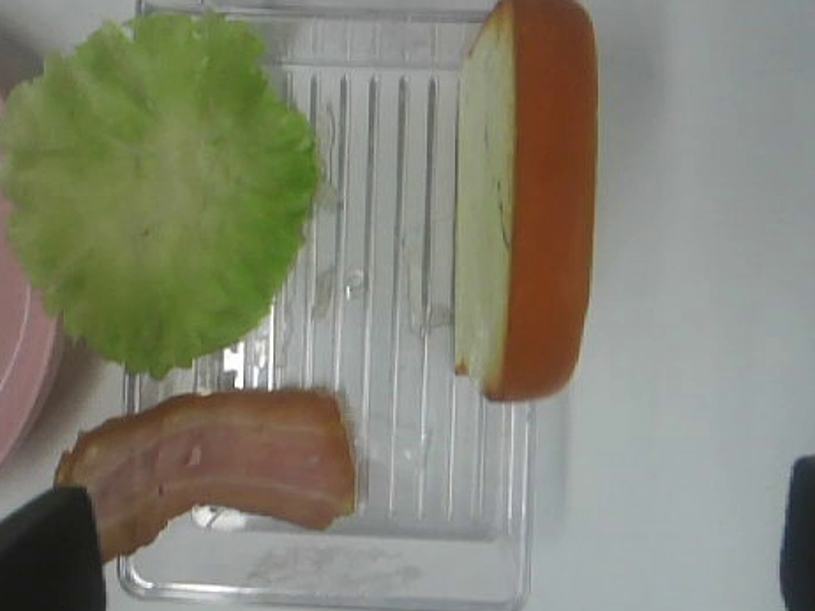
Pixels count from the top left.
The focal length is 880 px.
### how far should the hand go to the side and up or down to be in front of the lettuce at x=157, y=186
left 8.3 cm, then up 0.7 cm

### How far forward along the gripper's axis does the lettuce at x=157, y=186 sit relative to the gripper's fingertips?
around 18.0 cm

